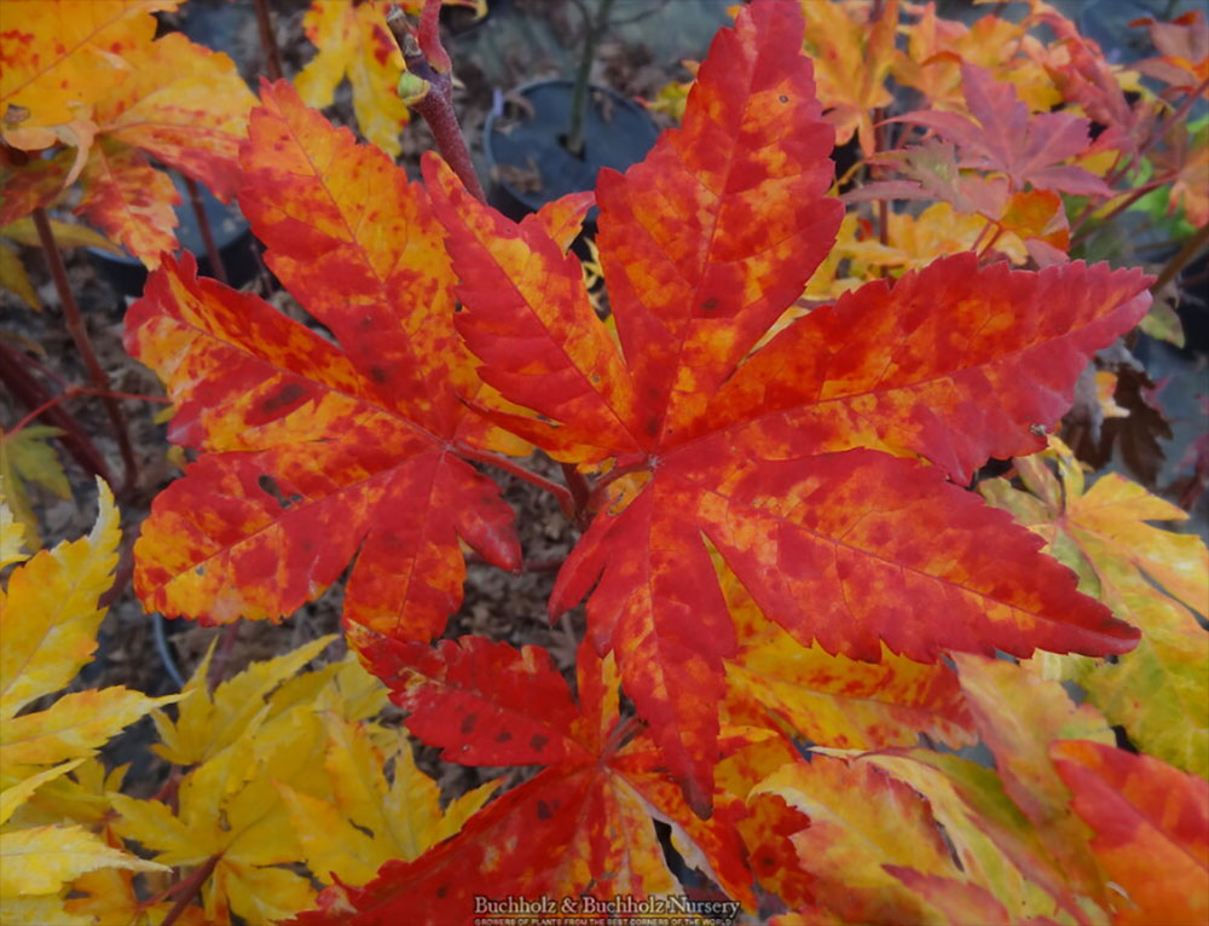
Before I do anything, I need to know how wide the thin red stalk located at 85,343 is. No need to be exact. Reply in plain English.
Looks like 4 mm.
How far does the camera sit from the yellow maple leaf located at 372,806? No need to be exact. Reply in plain English.
244 mm, roughly.
I want to know how far the red maple leaf located at 319,401 is from the thin red stalk located at 85,343. No need to be exact. Reply in plain English.
Roughly 143 mm in a straight line.
Check the length of the leaf stem located at 81,392. No need to be exact. Reply in plain English.
I make the leaf stem located at 81,392 about 43 mm.
What's the depth to the red maple leaf located at 319,401? No need to be exact. Reply in plain English.
It's 195 mm away.
